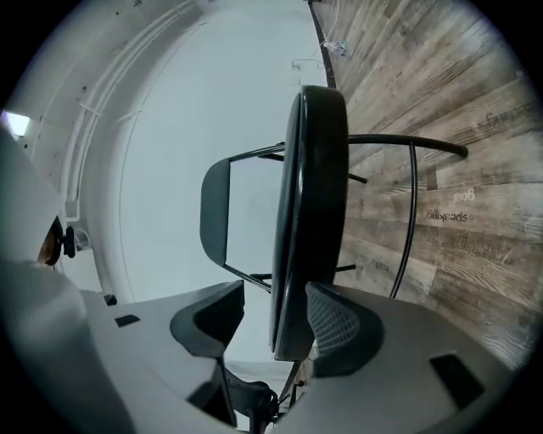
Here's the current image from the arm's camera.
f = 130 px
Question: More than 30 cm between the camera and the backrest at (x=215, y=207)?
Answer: yes

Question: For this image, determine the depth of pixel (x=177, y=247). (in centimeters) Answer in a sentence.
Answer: The distance between the lens and pixel (x=177, y=247) is 86.9 cm.

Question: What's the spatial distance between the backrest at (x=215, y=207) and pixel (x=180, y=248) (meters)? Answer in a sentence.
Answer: The backrest at (x=215, y=207) and pixel (x=180, y=248) are 0.685 m apart.

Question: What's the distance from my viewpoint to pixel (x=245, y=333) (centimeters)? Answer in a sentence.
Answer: From the viewpoint of this photo, pixel (x=245, y=333) is 89.6 cm away.

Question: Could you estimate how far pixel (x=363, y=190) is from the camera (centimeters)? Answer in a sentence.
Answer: Pixel (x=363, y=190) has a depth from the camera of 56.1 cm.

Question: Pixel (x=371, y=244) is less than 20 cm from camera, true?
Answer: no

